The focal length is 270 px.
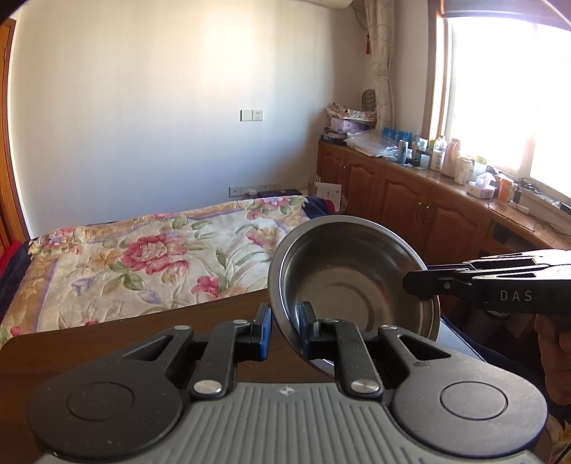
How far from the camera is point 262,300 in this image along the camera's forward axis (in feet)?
1.203

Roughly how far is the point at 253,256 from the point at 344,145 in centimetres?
128.6

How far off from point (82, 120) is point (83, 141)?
149 millimetres

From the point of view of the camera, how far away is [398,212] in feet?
4.689

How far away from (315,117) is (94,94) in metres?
1.654

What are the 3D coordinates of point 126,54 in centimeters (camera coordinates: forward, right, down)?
(112.5, -105.0, -126.0)

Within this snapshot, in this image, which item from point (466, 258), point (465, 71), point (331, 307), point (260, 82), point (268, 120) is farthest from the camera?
point (268, 120)

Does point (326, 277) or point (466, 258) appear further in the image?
point (466, 258)

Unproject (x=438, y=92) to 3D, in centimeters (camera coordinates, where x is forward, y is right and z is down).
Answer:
(133.9, 98.8, -104.1)

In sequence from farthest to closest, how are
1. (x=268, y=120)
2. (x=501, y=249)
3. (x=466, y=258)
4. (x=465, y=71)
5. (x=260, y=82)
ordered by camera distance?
(x=268, y=120) > (x=260, y=82) > (x=465, y=71) > (x=466, y=258) > (x=501, y=249)

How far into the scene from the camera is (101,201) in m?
1.539

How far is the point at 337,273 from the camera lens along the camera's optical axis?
0.213 m

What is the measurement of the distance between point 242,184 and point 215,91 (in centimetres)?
73.3

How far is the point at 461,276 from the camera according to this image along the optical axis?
145 mm

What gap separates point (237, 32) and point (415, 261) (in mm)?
1945

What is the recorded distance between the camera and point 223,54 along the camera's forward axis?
1.412 m

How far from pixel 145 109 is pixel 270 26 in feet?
3.447

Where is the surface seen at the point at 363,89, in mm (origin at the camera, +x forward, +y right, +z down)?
(1916, 632, -1371)

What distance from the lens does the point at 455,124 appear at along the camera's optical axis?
1.385 m

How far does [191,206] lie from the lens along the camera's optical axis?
6.155ft

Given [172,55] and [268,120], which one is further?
[268,120]

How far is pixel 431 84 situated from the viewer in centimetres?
132.0

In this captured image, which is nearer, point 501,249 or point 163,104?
point 501,249
